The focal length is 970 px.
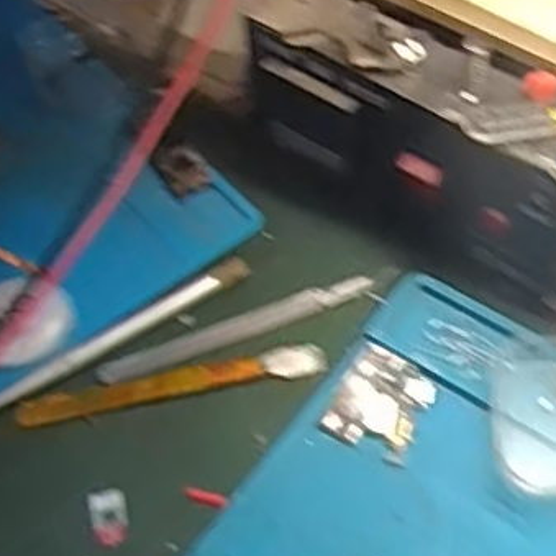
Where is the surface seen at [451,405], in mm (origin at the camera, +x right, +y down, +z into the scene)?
(70, 51, 390)

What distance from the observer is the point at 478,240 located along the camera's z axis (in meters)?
0.417

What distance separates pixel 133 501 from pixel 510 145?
0.194 meters

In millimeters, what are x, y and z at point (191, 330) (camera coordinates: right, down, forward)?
(-36, 22, 423)

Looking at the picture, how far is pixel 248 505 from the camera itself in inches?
14.73

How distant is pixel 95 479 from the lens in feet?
1.262

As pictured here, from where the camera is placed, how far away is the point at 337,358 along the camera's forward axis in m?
0.409

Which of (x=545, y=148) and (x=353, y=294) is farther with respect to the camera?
(x=353, y=294)

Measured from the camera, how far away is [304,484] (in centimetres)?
37.4

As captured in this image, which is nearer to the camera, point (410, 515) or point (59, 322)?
point (410, 515)

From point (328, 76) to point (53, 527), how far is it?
20.3 cm

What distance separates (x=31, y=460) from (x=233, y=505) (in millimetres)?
81

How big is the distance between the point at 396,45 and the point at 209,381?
0.514ft

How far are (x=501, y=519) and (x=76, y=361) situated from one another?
179 mm

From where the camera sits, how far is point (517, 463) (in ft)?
1.209

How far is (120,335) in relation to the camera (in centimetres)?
41.8

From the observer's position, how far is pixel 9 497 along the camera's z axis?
15.11 inches

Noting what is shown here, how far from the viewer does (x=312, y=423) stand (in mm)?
388

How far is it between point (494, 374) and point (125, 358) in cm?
15.1

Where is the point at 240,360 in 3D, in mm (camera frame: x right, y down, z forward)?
(-15, 33, 411)
